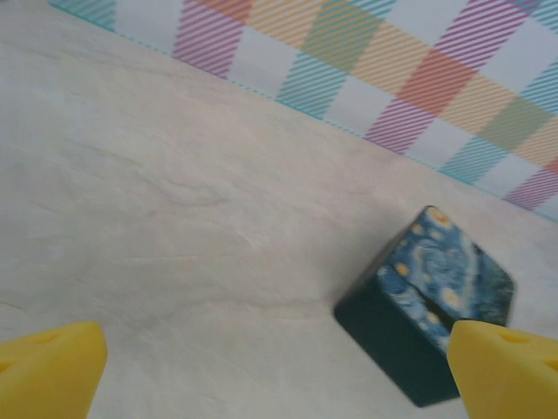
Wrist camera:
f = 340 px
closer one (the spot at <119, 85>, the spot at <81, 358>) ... The spot at <81, 358>
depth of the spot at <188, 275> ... 305 millimeters
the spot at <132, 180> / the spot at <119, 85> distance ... 155 millimeters
